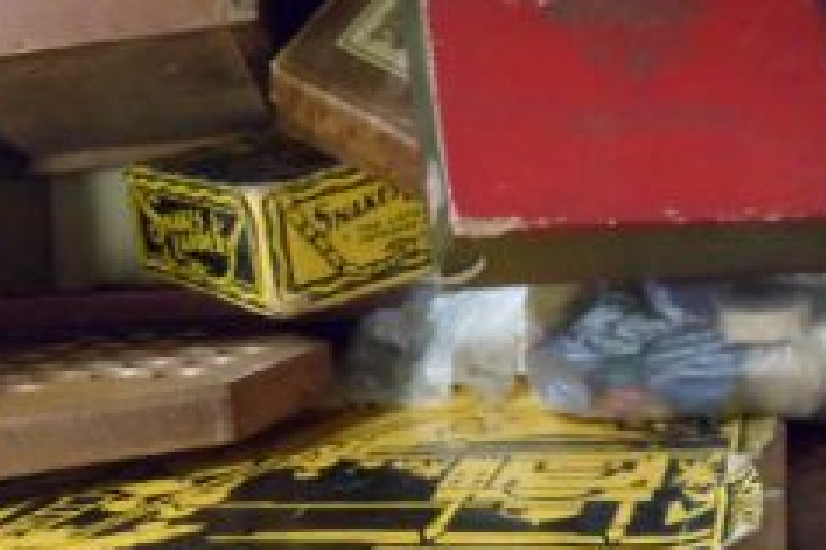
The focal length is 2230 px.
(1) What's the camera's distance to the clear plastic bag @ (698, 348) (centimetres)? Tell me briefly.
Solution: Its depth is about 67.6 cm.
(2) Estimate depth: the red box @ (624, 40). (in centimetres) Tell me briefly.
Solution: About 61.7 cm.
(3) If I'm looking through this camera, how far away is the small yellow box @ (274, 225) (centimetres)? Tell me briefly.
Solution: Around 70.9 cm.
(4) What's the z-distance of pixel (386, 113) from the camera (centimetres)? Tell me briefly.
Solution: The camera is 65.1 cm from pixel (386, 113).
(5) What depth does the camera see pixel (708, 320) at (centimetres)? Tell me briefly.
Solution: 67.4 cm from the camera.
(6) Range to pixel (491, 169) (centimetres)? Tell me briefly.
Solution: The camera is 59.8 cm from pixel (491, 169).
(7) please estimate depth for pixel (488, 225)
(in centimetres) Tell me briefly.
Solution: Depth: 59.1 cm.
